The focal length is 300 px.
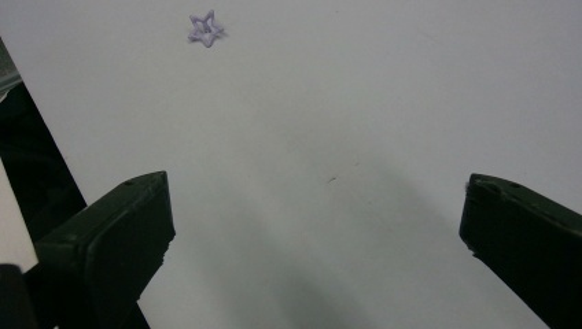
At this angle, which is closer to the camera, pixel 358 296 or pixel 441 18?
pixel 358 296

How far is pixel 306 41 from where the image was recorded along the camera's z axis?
23.5 cm

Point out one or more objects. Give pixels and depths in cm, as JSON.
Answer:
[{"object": "star", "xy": [205, 28], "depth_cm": 24.7}]

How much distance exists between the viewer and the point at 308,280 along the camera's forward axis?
0.153 metres

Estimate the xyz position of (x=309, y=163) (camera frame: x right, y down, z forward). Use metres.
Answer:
(0.012, 0.000, 0.185)

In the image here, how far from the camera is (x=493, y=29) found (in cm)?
23.6

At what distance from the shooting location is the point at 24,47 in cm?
24.2

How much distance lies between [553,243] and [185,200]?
0.534 feet

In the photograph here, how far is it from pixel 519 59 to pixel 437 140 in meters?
0.103

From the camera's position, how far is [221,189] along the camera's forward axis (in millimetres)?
178

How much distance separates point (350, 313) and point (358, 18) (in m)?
0.220

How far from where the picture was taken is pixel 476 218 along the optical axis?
0.086 meters

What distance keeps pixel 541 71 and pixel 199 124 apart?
246mm

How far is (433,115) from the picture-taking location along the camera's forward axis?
0.199 metres

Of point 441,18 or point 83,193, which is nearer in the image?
point 83,193

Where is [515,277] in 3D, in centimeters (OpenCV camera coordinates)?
(5.8, 2.9, 7.6)

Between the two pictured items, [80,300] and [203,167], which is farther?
[203,167]

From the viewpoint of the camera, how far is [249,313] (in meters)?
0.147
